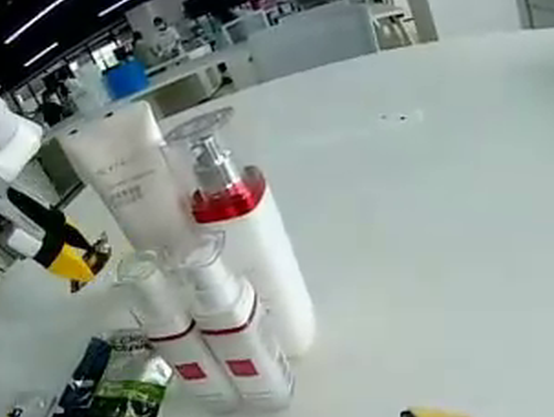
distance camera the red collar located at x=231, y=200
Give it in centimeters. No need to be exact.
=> Depth: 19 cm.
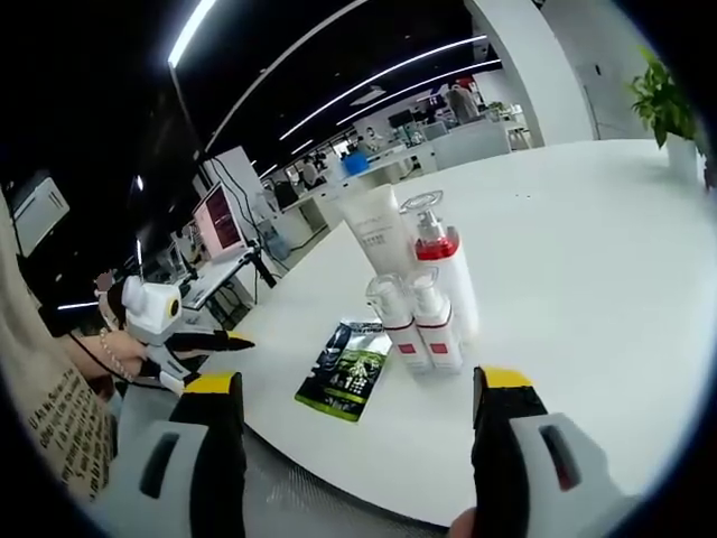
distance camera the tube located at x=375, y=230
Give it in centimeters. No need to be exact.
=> Depth: 22 cm.
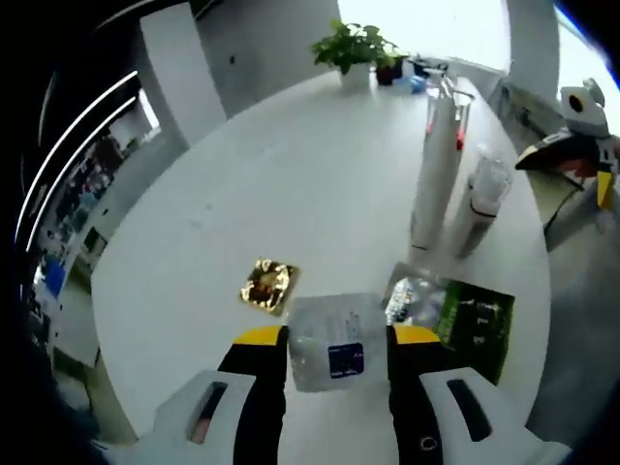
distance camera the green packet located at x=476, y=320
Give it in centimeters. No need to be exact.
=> Depth: 16 cm.
